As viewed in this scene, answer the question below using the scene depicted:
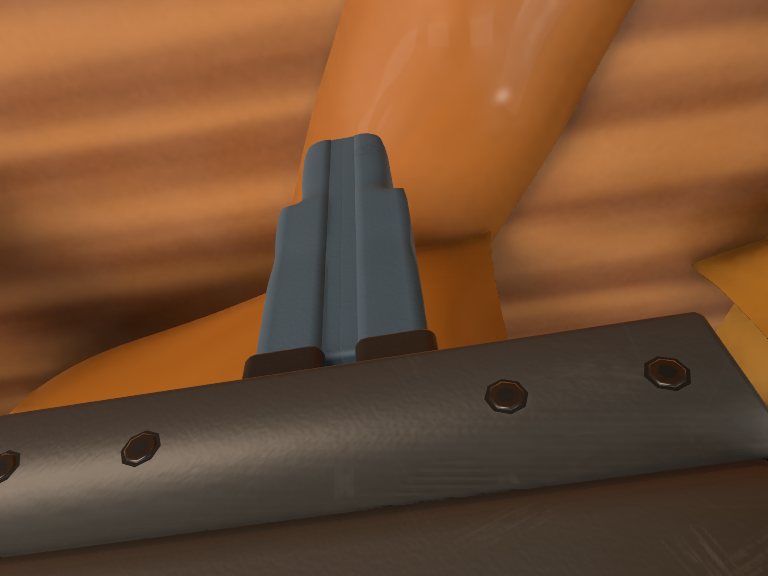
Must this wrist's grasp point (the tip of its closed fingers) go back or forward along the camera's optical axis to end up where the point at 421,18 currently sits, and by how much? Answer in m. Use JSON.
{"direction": "forward", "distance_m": 0.054}

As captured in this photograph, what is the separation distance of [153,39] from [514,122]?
15.2cm

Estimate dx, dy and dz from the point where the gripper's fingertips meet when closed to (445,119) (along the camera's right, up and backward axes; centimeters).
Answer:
(3.4, 4.1, -7.6)

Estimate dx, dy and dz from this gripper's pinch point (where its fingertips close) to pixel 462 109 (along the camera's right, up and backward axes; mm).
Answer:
(40, 44, -72)

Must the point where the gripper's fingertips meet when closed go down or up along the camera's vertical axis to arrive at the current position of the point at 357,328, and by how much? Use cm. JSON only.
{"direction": "down", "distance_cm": 3.5}

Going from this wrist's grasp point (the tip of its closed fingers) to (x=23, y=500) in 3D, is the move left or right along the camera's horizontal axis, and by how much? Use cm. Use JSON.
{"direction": "left", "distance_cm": 3.3}

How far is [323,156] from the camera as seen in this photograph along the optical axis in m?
0.134

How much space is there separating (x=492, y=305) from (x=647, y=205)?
11.6cm

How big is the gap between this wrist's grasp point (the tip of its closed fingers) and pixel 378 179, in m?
0.029

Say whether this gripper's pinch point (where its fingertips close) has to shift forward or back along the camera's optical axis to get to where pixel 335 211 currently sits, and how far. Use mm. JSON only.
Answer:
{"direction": "back", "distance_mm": 35}

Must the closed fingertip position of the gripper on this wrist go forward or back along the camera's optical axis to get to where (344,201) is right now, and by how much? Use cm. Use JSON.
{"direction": "back", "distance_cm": 3.3}

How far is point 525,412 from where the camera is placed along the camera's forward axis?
0.060m

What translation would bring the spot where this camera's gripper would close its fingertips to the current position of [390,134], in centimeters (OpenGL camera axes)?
(1.1, 3.7, -8.4)

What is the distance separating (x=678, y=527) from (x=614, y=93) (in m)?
0.244

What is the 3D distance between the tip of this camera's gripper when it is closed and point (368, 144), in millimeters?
18

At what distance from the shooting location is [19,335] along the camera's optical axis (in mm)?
331

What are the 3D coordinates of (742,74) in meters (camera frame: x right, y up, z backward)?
(0.162, 0.096, -0.249)

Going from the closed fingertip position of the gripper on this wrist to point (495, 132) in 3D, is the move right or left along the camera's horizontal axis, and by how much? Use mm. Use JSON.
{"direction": "right", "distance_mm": 55}

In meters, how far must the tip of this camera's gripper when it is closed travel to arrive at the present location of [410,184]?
0.100

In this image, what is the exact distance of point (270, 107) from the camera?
9.73 inches
